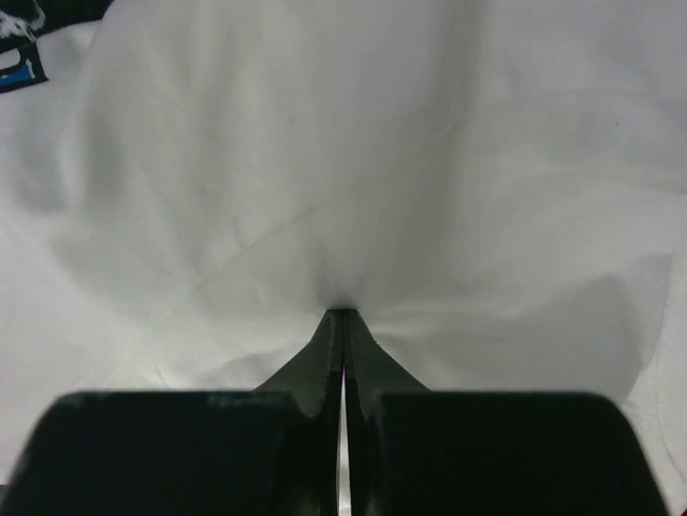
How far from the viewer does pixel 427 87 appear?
113 mm

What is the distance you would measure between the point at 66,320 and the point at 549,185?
0.544 feet

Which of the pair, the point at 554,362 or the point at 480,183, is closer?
the point at 480,183

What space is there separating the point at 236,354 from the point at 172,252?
1.68 inches

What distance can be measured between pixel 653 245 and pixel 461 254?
6.4 centimetres

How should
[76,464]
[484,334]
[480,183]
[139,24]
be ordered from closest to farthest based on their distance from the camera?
[76,464]
[139,24]
[480,183]
[484,334]

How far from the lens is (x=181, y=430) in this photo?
3.2cm

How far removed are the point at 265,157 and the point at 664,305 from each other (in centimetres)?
14.6

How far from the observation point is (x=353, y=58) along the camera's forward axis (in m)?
0.108

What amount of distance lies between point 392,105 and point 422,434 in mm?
100

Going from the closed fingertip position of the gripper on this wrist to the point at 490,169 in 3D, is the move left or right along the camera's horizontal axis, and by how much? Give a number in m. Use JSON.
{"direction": "right", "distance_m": 0.044}

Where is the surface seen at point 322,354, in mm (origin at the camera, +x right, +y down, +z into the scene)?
(-6, 22, 100)

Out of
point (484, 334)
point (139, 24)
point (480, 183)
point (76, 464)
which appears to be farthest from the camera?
point (484, 334)

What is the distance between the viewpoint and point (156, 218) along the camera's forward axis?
0.419ft

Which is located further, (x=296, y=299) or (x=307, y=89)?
(x=296, y=299)

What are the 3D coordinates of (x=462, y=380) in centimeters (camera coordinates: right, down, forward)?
(4.3, 4.4, 15.7)

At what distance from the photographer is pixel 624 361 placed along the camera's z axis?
157mm

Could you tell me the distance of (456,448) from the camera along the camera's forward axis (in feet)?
0.103

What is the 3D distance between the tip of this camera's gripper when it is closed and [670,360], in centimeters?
12.8

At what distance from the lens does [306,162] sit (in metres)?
0.121

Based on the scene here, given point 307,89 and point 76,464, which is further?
point 307,89

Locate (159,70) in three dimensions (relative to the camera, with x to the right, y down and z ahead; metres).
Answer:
(-0.049, -0.050, 0.108)

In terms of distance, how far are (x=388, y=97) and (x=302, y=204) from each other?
39 millimetres

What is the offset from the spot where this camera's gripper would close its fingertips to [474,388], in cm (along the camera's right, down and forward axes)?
(5.2, 3.0, 1.5)

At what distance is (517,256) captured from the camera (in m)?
0.137

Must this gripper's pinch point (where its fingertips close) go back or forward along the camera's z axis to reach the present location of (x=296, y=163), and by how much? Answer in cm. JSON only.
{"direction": "back", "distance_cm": 2.8}

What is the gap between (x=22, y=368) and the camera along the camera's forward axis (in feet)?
0.508
